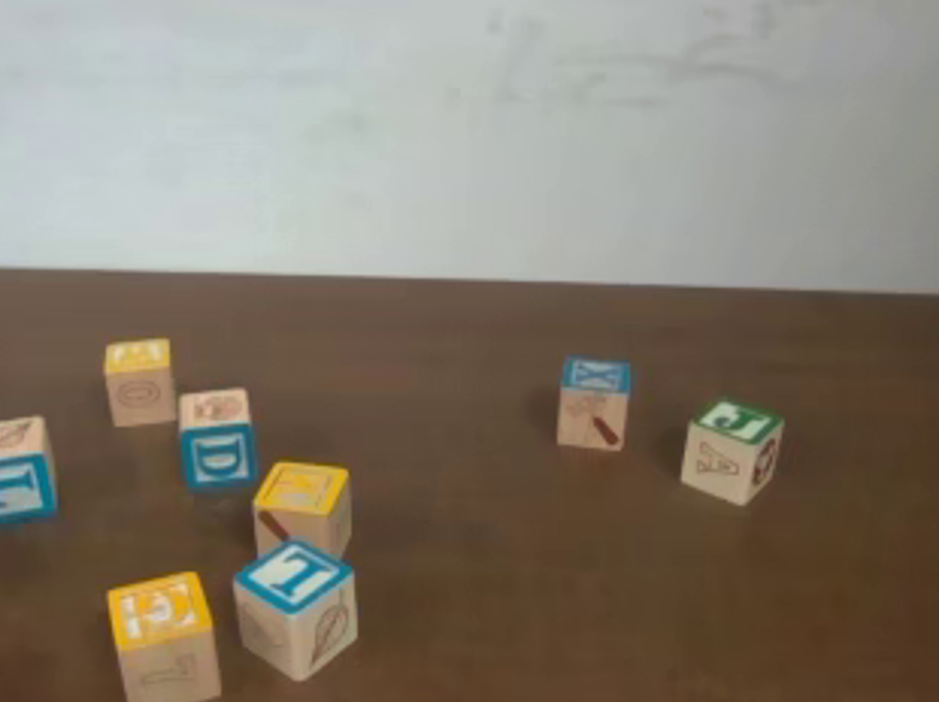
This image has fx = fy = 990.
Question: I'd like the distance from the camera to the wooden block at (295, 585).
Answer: Its depth is about 33.3 cm.

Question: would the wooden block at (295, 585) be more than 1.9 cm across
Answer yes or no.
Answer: yes

